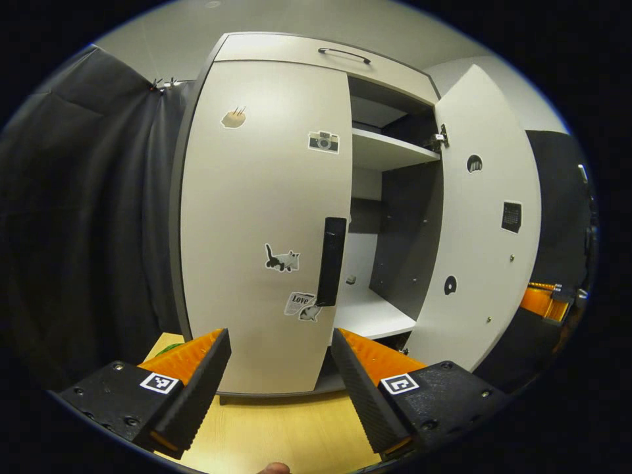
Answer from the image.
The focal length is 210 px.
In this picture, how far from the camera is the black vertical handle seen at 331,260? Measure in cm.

27.9 centimeters

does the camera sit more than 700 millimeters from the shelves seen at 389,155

no

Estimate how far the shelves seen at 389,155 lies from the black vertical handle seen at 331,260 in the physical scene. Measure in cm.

34.6 centimeters

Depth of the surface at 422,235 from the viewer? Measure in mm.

482 millimeters

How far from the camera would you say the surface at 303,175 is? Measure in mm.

288 millimeters

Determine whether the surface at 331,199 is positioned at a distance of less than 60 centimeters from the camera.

yes

